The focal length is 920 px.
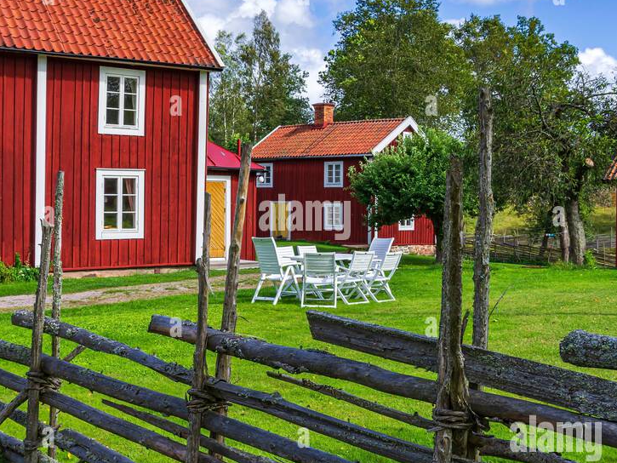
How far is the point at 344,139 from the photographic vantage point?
3443cm

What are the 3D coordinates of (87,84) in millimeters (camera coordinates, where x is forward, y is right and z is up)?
(19091, -4599, 3047)

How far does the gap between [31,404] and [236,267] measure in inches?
70.8

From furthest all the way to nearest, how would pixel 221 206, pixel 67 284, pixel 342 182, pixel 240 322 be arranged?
1. pixel 342 182
2. pixel 221 206
3. pixel 67 284
4. pixel 240 322

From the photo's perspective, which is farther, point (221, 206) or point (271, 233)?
point (271, 233)

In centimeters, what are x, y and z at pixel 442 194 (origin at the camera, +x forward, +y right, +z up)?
(2357, 343, 95)

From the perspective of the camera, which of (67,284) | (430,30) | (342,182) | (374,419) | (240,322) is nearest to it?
(374,419)

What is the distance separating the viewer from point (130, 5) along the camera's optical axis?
20.5m

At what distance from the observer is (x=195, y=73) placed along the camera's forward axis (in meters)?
20.7

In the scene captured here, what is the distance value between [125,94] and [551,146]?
38.4 ft

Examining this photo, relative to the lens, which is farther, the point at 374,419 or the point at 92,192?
the point at 92,192

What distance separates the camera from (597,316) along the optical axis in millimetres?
13020

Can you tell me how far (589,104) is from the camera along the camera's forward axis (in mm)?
24906

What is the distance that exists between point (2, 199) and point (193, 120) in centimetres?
473

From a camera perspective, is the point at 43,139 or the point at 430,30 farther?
the point at 430,30

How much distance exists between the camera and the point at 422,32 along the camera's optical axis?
48.2m

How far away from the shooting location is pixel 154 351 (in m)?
10.1

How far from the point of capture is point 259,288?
1454cm

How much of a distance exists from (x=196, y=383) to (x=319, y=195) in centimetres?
3035

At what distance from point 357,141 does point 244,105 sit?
66.8ft

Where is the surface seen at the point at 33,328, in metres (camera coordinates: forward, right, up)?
(5.12, -1.55, -0.55)

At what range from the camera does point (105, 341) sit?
15.9 feet

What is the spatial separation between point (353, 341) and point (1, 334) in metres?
8.27
